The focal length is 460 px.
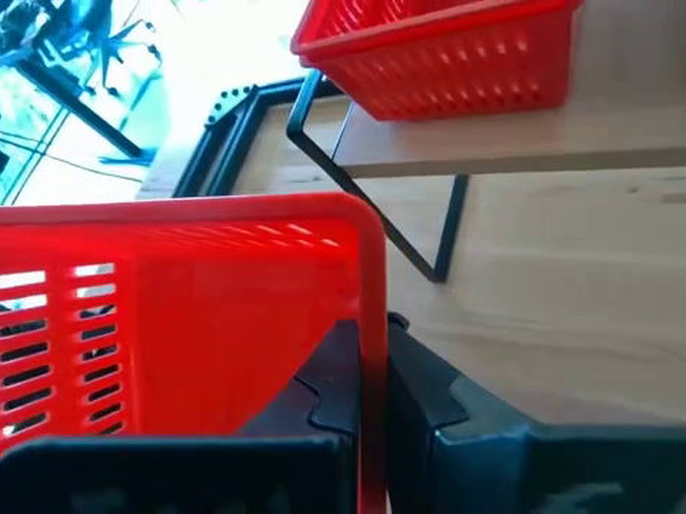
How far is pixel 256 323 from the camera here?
157 millimetres

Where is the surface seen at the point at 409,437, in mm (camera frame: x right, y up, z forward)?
(10, -28, 72)

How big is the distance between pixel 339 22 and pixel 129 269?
0.162 metres

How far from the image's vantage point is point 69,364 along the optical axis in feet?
0.473

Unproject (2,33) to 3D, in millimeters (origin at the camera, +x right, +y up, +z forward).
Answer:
(-1457, 956, 1880)

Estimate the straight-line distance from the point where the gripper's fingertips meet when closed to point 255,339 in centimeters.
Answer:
6.0

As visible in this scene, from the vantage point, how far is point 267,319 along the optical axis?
15.6cm

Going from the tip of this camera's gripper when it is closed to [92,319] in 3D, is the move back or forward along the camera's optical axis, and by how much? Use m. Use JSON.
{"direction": "forward", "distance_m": 0.043}

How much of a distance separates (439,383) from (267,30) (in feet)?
9.558

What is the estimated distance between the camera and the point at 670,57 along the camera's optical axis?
19.0 centimetres

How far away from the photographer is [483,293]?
0.339 meters

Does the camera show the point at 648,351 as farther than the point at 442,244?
No

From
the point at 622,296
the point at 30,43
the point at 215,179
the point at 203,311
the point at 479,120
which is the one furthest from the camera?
the point at 30,43

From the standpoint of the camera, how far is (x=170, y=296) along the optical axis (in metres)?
0.162

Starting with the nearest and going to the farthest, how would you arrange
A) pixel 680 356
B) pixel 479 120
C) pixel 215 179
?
pixel 479 120
pixel 680 356
pixel 215 179

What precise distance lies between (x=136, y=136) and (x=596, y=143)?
3.046 meters

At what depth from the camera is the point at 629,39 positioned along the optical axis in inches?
8.05

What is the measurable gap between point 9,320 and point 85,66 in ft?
12.430

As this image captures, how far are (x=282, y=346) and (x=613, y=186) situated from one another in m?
0.287

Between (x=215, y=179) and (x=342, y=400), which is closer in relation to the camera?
(x=342, y=400)

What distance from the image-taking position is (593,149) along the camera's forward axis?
187 millimetres

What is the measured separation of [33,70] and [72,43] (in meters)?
1.249

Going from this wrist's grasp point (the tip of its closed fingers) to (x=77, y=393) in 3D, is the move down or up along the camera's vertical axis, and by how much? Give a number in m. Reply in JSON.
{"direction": "down", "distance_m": 0.026}

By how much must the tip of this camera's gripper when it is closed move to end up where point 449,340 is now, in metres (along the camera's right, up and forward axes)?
(0.071, -0.041, 0.224)

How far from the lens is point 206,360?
0.161 m

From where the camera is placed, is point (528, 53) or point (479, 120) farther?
point (479, 120)

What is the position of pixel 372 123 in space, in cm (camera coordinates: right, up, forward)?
(1.6, 7.3, 25.4)
